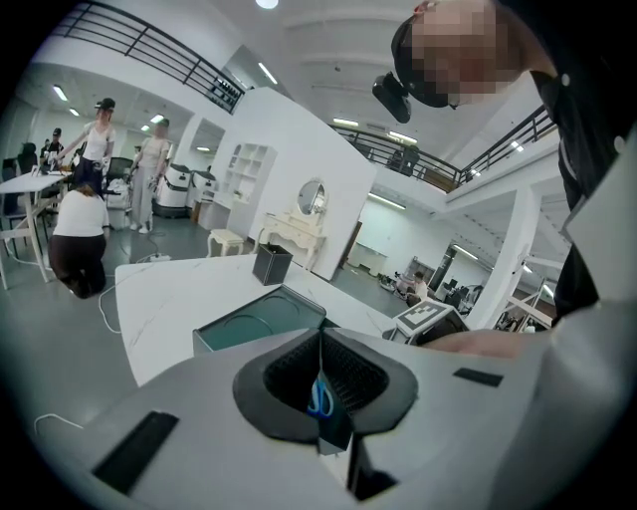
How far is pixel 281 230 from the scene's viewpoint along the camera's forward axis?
2149 millimetres

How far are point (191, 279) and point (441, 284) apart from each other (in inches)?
302.24

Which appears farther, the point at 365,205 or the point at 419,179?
the point at 365,205

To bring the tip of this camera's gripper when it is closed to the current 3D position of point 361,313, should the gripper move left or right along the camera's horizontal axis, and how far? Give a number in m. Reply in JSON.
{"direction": "right", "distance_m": 0.165}

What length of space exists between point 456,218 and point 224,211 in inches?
212.87

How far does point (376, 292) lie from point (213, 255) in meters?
3.212

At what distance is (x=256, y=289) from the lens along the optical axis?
17.78 inches

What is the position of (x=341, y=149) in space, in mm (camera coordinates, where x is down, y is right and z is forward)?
(-1677, 368, 2129)

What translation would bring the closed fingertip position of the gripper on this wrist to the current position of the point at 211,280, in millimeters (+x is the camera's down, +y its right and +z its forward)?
(25, -324, 274)

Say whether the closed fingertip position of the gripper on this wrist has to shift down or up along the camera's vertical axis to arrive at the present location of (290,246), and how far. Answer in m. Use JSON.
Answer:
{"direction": "up", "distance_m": 0.181}

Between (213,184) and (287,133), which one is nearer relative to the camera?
(287,133)

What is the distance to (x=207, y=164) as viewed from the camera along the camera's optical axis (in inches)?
225.52

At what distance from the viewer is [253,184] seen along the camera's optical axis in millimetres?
2654

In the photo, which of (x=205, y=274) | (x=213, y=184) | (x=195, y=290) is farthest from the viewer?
(x=213, y=184)

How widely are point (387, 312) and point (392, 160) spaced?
3.702 meters

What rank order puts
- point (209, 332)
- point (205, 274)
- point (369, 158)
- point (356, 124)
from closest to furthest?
point (209, 332) → point (205, 274) → point (369, 158) → point (356, 124)

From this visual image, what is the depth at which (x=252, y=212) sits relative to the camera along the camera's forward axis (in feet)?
8.831

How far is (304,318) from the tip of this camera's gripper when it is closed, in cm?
22.9

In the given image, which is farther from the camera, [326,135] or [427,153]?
[427,153]

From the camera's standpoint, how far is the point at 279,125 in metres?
2.386

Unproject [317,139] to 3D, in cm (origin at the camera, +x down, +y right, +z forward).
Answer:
(-195.7, -3.5, 222.0)

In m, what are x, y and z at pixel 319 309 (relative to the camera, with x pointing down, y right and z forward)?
(0.137, 0.002, 0.358)

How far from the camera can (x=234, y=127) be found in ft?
8.933

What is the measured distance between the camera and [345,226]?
2298 millimetres

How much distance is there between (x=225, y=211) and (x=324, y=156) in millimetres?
2175

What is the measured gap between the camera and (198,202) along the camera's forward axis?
97.15 inches

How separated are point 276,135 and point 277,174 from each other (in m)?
0.856
